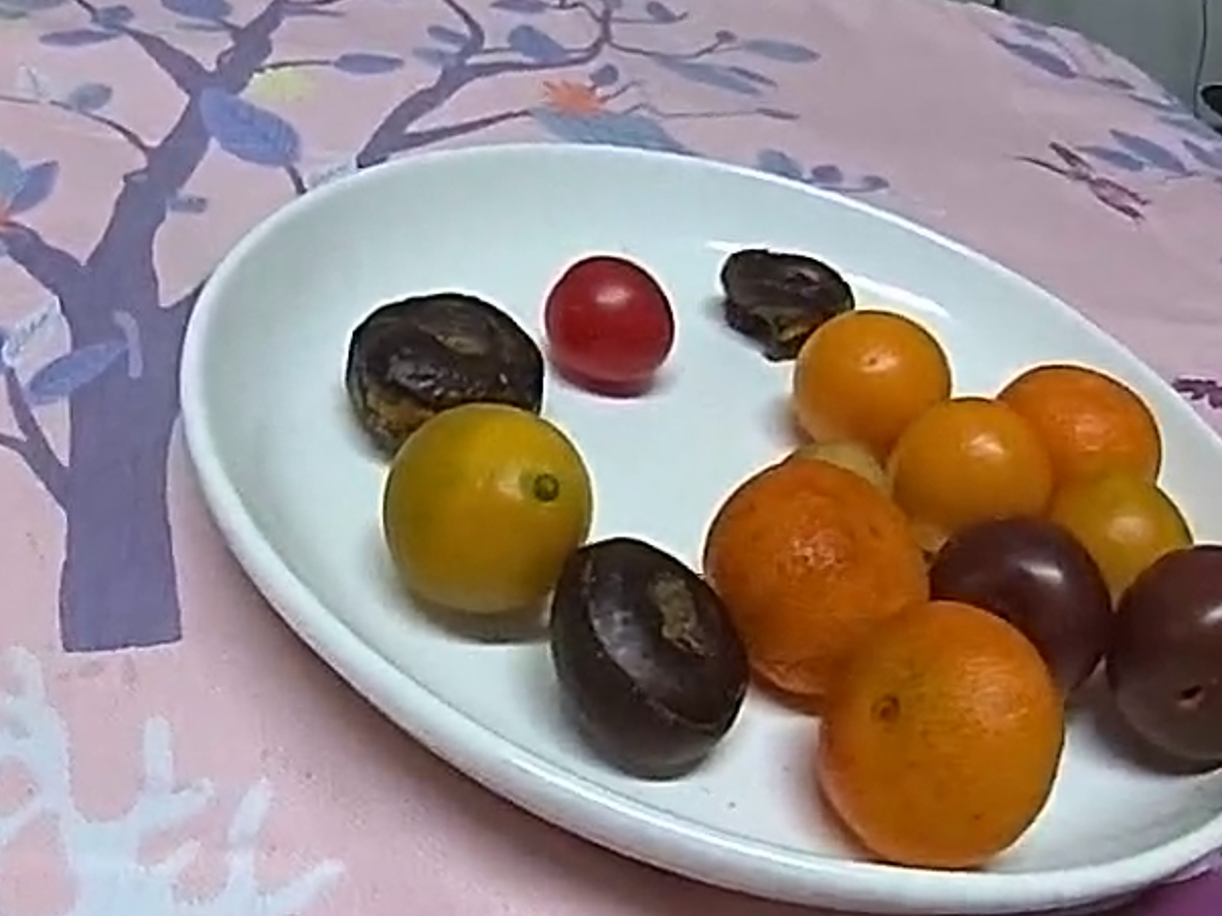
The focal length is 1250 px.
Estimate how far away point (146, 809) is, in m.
0.197
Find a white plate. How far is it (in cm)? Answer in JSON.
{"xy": [292, 282], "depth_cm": 27.3}
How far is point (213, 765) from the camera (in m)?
0.205
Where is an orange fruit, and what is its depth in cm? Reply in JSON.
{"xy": [945, 712], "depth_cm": 17.9}
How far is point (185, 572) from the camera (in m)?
0.236
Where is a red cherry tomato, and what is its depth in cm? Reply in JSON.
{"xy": [608, 319], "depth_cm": 28.7}
